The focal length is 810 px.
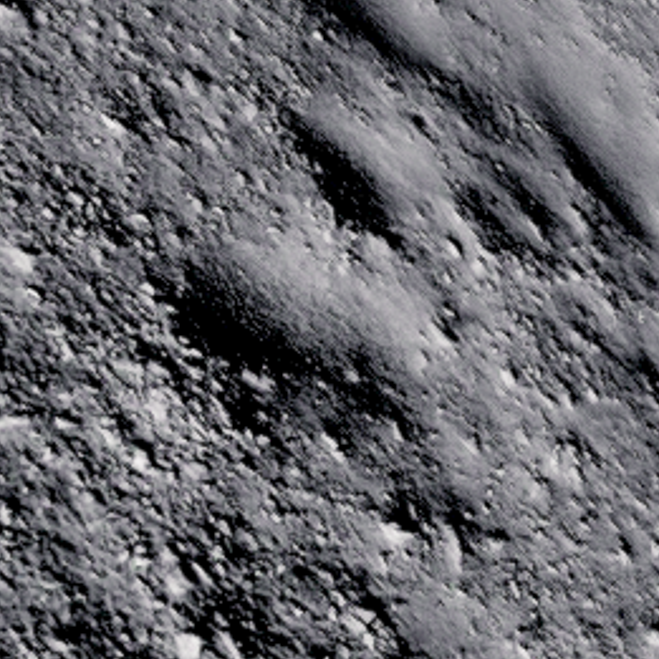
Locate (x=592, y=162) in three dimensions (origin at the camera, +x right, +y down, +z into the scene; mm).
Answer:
(1524, -932, 4882)

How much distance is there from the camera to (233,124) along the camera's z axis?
3.36 m

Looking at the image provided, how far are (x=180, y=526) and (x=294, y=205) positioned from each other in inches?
58.2

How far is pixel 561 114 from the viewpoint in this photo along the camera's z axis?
496cm

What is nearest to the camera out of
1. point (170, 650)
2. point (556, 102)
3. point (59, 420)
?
point (170, 650)

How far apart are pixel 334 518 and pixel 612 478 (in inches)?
61.0

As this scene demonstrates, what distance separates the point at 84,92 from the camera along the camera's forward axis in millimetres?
3013

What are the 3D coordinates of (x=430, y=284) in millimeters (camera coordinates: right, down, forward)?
(434, -174, 3548)

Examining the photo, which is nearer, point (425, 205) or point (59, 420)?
point (59, 420)

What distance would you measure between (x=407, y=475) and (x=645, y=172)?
125 inches

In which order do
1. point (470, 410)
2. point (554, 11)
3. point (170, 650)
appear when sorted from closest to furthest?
1. point (170, 650)
2. point (470, 410)
3. point (554, 11)

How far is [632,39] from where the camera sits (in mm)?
6057

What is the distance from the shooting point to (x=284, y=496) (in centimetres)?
259

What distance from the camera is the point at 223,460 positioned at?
8.33 feet

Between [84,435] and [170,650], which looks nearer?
[170,650]

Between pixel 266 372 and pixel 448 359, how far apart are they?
2.96 ft

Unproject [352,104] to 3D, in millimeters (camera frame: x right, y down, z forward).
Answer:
(102, -1003, 3877)

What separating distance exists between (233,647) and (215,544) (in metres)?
0.31

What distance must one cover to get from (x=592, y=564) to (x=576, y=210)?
2.07 meters

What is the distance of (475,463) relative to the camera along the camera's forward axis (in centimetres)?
315

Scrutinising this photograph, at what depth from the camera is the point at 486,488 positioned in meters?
3.11

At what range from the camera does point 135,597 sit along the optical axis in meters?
2.16

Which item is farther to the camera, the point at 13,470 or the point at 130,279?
the point at 130,279
